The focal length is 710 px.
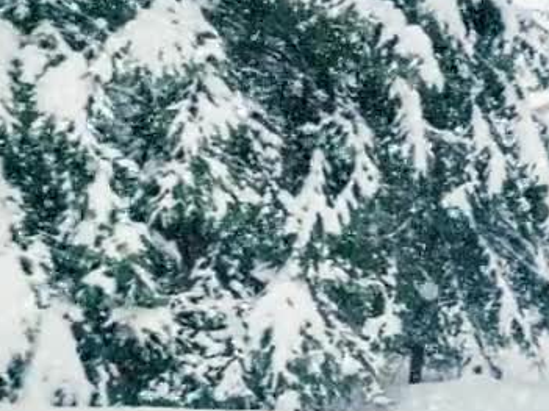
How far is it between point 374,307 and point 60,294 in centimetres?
338

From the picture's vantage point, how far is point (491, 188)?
8.19 m

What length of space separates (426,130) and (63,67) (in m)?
3.92

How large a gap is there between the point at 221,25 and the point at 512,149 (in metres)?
3.73

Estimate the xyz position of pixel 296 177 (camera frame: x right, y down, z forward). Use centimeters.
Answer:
(24, -31, 789)

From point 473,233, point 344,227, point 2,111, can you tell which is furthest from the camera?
point 473,233

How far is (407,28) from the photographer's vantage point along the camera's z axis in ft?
22.3

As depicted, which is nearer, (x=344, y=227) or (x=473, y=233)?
(x=344, y=227)

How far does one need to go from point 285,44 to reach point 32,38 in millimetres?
2728

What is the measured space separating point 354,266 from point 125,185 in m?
2.49

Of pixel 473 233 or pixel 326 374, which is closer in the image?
pixel 326 374

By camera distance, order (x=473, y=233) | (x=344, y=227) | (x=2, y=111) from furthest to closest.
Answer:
(x=473, y=233), (x=344, y=227), (x=2, y=111)

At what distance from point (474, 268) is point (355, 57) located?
3382mm

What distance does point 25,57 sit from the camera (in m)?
6.21

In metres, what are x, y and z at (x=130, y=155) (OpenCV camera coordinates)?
(-1.48, -0.51, 7.35)

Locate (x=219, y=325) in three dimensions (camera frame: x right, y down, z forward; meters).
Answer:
(-0.55, 1.21, 7.15)

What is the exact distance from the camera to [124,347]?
6683 mm

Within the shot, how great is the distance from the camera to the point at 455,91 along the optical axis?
8.23m

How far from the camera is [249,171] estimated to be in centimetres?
716

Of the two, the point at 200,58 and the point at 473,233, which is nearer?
the point at 200,58

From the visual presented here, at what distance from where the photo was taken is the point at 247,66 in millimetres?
8053

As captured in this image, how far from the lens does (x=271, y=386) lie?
22.0 feet

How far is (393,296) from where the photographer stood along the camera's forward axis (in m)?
7.87
